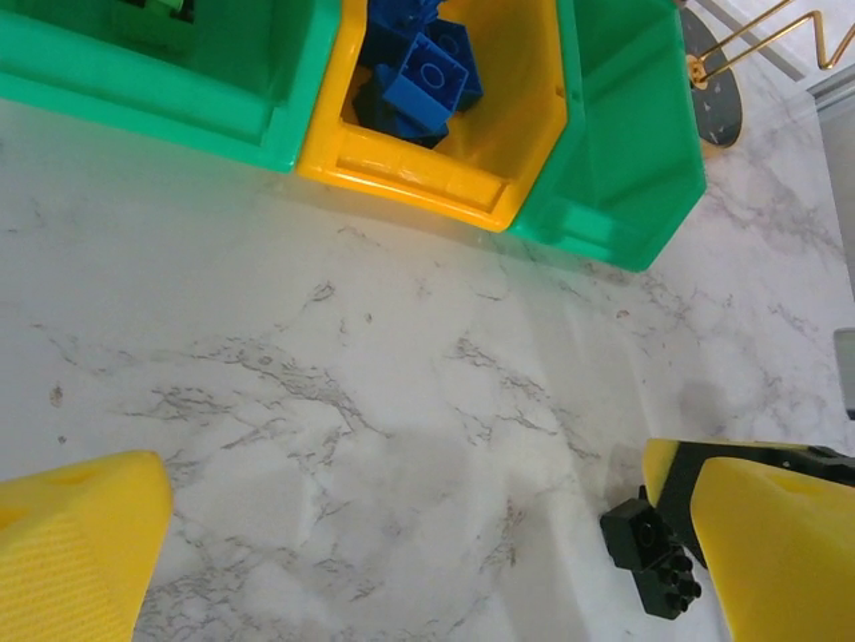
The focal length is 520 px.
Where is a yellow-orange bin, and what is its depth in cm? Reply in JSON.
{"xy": [476, 179], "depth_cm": 26.8}
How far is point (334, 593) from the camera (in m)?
0.228
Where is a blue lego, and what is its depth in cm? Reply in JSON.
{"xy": [425, 90], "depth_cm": 25.1}
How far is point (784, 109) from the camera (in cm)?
63.0
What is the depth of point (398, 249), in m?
0.288
